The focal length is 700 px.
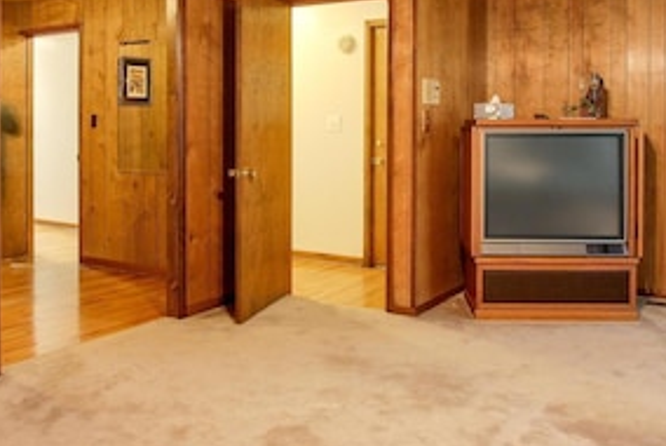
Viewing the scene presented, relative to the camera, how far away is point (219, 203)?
4744 mm

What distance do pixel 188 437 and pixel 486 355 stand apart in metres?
1.68

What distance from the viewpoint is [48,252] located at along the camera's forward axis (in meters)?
6.91

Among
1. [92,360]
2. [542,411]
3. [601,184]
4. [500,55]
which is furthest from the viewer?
[500,55]

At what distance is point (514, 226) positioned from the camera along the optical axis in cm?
449

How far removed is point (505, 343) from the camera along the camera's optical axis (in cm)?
400

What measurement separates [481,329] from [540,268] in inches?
22.6

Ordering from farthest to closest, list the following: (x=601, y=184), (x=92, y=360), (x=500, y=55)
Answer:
(x=500, y=55)
(x=601, y=184)
(x=92, y=360)

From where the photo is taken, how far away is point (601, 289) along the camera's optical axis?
4.48 metres

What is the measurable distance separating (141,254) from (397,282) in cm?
235

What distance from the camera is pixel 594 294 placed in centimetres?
449

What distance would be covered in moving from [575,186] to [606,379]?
1.41 meters

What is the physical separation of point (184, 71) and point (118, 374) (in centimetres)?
186

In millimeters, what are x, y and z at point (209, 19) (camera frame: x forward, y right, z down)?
(4485, -814, -1353)

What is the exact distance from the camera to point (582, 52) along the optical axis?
5.04 m

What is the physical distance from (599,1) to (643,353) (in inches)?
102

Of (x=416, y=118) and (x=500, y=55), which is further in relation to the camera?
(x=500, y=55)

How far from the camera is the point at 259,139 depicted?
450 centimetres

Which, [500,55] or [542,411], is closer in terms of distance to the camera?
[542,411]

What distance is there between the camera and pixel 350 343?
4008 millimetres

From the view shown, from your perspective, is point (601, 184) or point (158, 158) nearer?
point (601, 184)

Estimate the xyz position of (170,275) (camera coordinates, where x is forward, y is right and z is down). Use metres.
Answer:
(4.54, -1.04, 0.31)

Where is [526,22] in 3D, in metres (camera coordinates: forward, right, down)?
(5.21, 1.50, -1.56)
